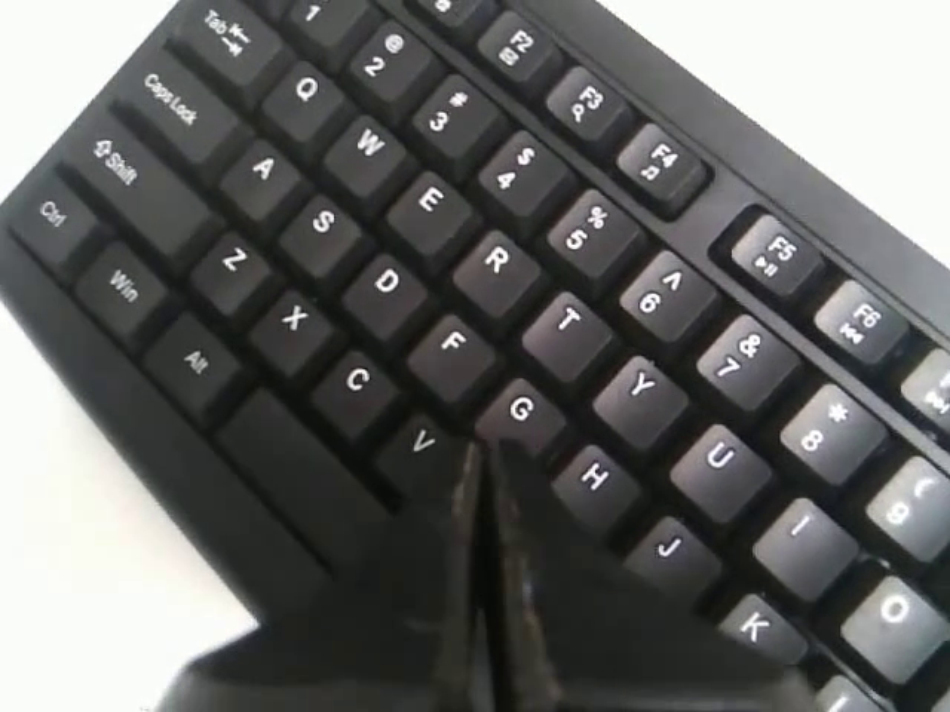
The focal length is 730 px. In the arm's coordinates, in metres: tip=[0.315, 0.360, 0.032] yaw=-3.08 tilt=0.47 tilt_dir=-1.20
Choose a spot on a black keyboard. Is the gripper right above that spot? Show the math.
Black keyboard: pixel (337, 238)
Going straight down, the gripper lands at: (497, 508)
Error right in the picture ≈ -0.035 m
Error up in the picture ≈ 0.055 m
Picture right, in the arm's axes = (cos(yaw), sin(yaw)) = (cos(-3.08), sin(-3.08)) = (-0.998, -0.062)
Picture up, in the arm's axes = (-sin(yaw), cos(yaw)) = (0.062, -0.998)
Move = error right × picture right + error up × picture up = -0.035 × (-0.998, -0.062) + 0.055 × (0.062, -0.998) = (0.038, -0.053) m
Target = tip + move = (0.315, 0.360) + (0.038, -0.053) = (0.353, 0.307) m
Length of the move = √(0.038² + (-0.053)²) = 0.065 m
Lined up (within 0.02 m)? 0.065 ≥ 0.02, so no
